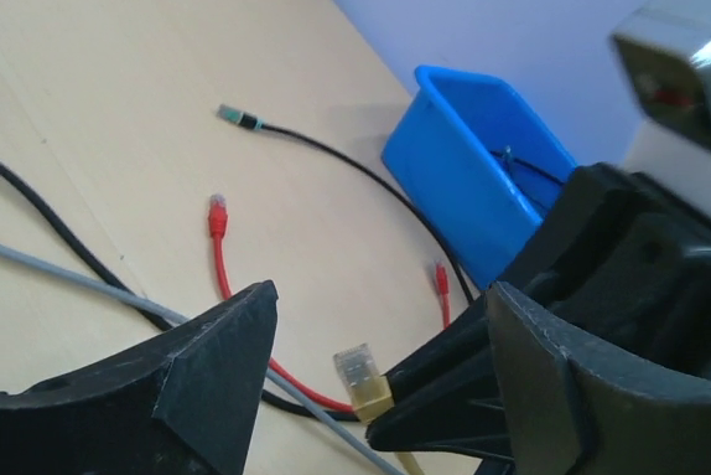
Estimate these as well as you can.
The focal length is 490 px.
For the fingers to line up with the plug near (357, 377), the hand should shift 0.9 cm to the left.
